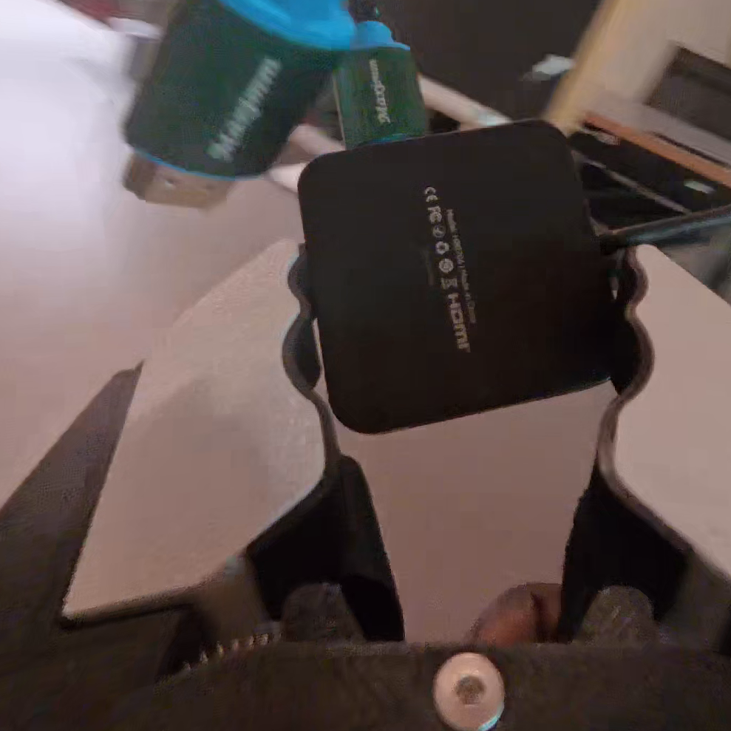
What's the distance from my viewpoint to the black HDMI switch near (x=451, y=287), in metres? roughly 0.118 m
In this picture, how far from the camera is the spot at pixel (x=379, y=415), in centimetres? roughly 11.8 cm
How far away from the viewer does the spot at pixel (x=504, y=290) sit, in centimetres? roughly 11.7 cm
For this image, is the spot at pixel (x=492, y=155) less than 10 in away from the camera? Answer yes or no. yes
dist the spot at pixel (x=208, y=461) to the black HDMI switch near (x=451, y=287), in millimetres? roughly 58 mm
